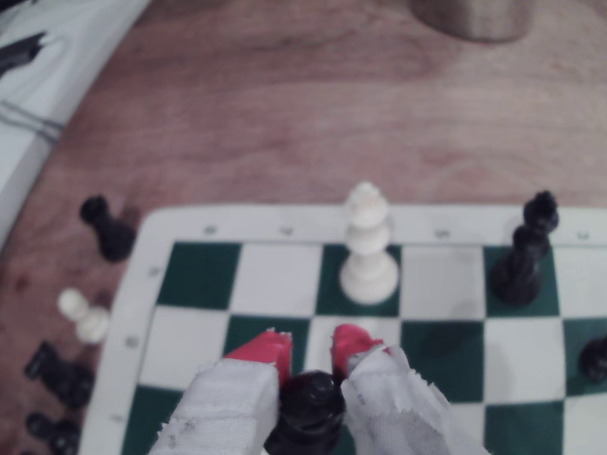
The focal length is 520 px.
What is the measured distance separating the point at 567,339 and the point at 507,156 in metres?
0.11

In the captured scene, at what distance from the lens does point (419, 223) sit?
9.59 inches

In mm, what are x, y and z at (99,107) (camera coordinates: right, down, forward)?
(-146, -88, 343)

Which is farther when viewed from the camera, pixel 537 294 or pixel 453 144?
pixel 453 144

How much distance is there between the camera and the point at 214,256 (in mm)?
248

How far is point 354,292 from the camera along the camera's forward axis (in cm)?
22.2

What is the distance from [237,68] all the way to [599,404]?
0.992 ft

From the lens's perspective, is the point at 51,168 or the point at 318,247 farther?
the point at 51,168

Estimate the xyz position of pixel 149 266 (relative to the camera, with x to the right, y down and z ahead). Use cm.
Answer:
(-7.6, 1.9, 25.0)

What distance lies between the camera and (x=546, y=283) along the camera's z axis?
0.700ft

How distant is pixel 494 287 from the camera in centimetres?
21.5

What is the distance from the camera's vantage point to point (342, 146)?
28.2 cm

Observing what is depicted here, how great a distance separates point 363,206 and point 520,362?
9.6 centimetres

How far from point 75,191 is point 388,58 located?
21.8 centimetres

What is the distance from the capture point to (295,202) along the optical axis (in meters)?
0.26

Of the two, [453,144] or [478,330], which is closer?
[478,330]

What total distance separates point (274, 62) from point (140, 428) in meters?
0.25

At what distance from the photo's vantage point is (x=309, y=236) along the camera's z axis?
0.25 meters

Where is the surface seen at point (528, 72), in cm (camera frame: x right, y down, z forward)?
(15.1, -10.4, 30.2)

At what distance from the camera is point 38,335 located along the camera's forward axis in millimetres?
235

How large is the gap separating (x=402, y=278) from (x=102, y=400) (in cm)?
14.6
